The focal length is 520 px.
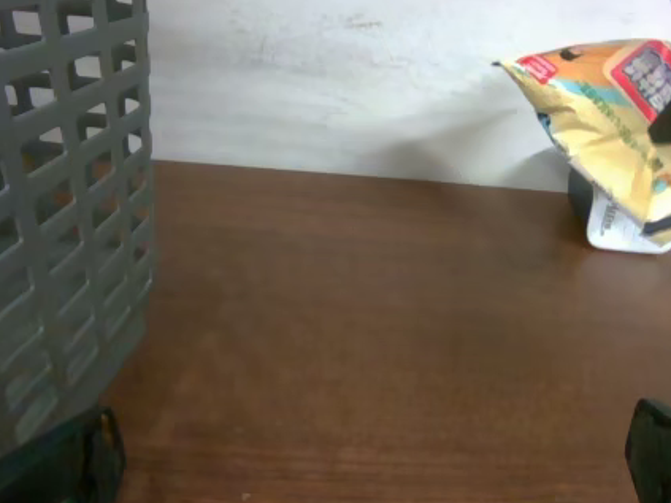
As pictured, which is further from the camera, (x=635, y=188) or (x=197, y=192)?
(x=197, y=192)

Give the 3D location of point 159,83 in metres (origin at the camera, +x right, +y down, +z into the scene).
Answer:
(-0.204, -0.196, 0.616)

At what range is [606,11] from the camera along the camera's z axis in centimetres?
51.3

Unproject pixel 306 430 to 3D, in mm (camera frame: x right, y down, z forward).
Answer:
(-16, 106, 306)

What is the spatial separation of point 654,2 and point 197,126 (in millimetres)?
524

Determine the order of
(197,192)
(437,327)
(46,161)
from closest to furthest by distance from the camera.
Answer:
(46,161) → (437,327) → (197,192)

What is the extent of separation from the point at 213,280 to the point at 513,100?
1.261 ft

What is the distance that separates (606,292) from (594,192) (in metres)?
0.102

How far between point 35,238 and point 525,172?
0.534 m

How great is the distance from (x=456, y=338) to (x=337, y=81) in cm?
34.3

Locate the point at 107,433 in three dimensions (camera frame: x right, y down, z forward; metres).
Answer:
(-0.040, 0.032, 0.095)

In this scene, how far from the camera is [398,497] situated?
269 millimetres

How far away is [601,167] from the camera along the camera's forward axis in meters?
0.375

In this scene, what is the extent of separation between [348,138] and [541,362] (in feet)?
1.192

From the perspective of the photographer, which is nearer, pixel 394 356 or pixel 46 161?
pixel 46 161

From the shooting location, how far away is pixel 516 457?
0.289 metres

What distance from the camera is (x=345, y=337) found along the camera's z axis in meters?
0.379

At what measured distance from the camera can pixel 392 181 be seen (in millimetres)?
619

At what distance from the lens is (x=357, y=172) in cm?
63.8

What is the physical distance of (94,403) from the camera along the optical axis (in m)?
0.310

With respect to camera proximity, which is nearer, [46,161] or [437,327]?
[46,161]

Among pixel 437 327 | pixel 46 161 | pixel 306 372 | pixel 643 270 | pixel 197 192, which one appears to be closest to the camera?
pixel 46 161

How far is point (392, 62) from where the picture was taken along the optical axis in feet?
1.865
